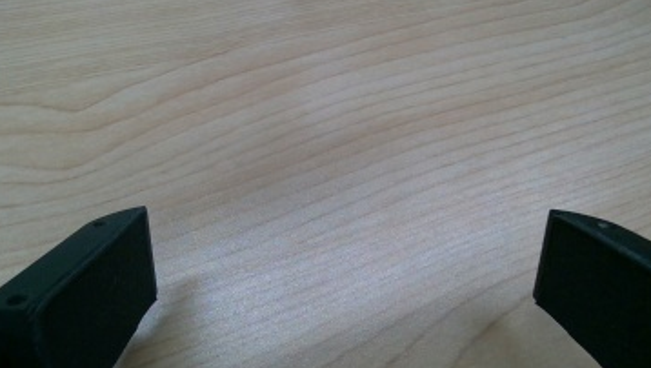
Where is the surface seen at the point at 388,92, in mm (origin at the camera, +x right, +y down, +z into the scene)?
(23, -33, 146)

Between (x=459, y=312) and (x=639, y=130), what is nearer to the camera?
(x=459, y=312)

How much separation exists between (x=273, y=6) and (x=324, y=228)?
0.353ft

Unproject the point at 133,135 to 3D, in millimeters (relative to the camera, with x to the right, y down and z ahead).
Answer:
(-64, -16, 130)

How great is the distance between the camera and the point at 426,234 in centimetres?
11.6

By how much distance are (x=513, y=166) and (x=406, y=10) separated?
0.280ft

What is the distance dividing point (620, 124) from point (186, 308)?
6.13 inches

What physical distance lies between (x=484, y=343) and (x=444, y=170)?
0.053 metres

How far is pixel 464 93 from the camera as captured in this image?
0.484 feet

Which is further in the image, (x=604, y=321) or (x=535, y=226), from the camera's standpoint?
(x=535, y=226)

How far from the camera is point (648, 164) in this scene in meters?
0.134

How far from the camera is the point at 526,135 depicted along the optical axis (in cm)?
13.8

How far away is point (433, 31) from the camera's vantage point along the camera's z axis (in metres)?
0.166

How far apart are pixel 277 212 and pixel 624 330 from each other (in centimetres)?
8.3

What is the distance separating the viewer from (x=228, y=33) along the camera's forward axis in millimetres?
160

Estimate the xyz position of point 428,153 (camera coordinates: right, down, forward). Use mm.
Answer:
(34, -10, 132)

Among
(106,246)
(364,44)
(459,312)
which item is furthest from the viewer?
(364,44)

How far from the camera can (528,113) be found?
144mm

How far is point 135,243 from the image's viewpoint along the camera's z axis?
8.0 centimetres

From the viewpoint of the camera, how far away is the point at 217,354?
9.5 cm

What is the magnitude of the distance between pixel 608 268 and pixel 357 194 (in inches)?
2.60

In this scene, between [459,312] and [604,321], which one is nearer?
[604,321]

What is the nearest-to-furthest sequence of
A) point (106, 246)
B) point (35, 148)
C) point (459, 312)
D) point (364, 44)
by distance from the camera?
point (106, 246), point (459, 312), point (35, 148), point (364, 44)
